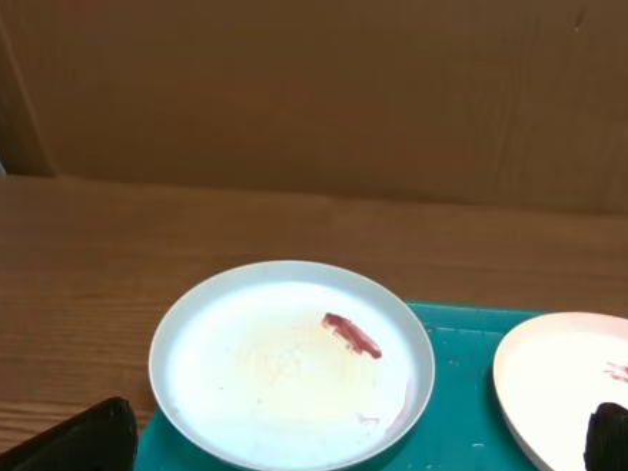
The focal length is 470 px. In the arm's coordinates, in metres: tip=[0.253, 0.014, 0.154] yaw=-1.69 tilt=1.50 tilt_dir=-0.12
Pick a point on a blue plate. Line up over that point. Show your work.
Blue plate: pixel (289, 364)
Going straight down, the gripper lands: below the image
Gap right in the image ≈ -0.040 m
Gap up in the image ≈ 0.175 m
Image right, in the arm's axes = (cos(yaw), sin(yaw)) = (cos(-1.69), sin(-1.69)) = (-0.119, -0.993)
Image up, in the arm's axes = (-sin(yaw), cos(yaw)) = (0.993, -0.119)
Move = gap right · image right + gap up · image up = -0.040 · (-0.119, -0.993) + 0.175 · (0.993, -0.119) = (0.179, 0.019) m
Target = tip + move = (0.253, 0.014) + (0.179, 0.019) = (0.432, 0.033) m
Distance to move = √(0.179² + 0.019²) = 0.180 m
Lined up to begin with (within 0.02 m)? 0.180 ≥ 0.02, so no
